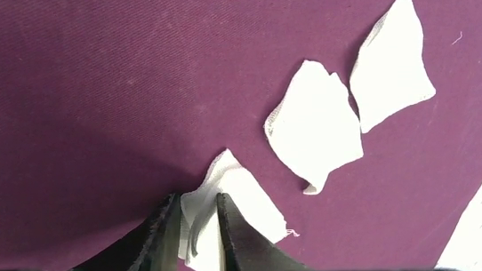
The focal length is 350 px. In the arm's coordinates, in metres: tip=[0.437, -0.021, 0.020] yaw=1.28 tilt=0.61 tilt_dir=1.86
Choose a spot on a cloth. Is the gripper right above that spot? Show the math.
Cloth: at (246, 203)
Spot straight below the gripper: (199, 196)
Gap right in the image ≈ 0.024 m
Gap up in the image ≈ -0.013 m
Image right, in the arm's axes = (cos(yaw), sin(yaw)) = (cos(1.28), sin(1.28)) = (0.287, 0.958)
Image up, in the arm's axes = (-sin(yaw), cos(yaw)) = (-0.958, 0.287)
Move = gap right · image right + gap up · image up = 0.024 · (0.287, 0.958) + (-0.013) · (-0.958, 0.287) = (0.019, 0.019) m
Goal = tip + move = (0.437, -0.021) + (0.019, 0.019) = (0.456, -0.002) m
Distance to move = √(0.019² + 0.019²) = 0.027 m
Lined up (within 0.02 m)? 0.027 ≥ 0.02, so no
